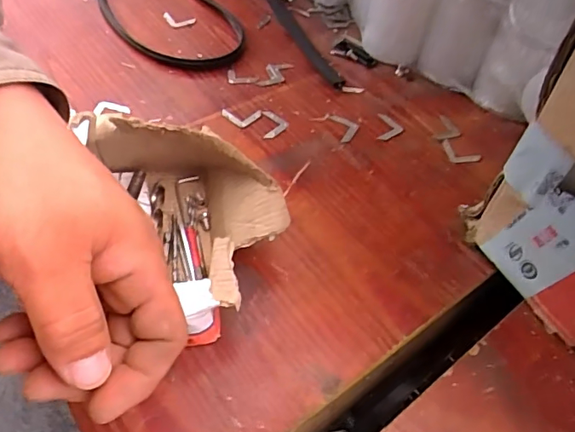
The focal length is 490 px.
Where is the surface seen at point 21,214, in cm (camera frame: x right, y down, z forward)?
(-9.7, -0.1, 18.0)

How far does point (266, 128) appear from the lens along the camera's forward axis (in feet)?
1.537

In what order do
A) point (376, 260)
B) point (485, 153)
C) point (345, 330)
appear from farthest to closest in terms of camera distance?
point (485, 153), point (376, 260), point (345, 330)

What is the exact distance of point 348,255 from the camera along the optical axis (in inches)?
15.23

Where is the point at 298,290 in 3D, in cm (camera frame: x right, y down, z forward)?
(0.8, 5.5, 36.4)

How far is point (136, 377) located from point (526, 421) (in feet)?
0.815

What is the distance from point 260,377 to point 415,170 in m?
0.236

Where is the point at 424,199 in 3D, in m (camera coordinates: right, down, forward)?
(0.119, -0.014, 0.427)

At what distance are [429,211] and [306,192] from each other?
106 mm

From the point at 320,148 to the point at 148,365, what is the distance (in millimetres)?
290

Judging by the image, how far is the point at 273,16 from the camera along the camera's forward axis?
1.930ft

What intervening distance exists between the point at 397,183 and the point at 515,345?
164mm

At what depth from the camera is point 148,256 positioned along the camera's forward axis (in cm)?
20.8

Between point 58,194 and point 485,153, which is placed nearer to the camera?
point 58,194

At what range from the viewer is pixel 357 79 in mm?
538

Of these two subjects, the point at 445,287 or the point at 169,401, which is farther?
the point at 445,287

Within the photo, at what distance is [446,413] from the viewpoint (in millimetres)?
312

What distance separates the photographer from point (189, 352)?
329 millimetres

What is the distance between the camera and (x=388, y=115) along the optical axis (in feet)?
1.625

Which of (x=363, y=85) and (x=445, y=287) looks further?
(x=363, y=85)

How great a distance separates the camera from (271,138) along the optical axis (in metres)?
0.462

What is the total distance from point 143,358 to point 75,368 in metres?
0.029

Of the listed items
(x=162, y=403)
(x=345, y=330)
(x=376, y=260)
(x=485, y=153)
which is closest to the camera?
(x=162, y=403)
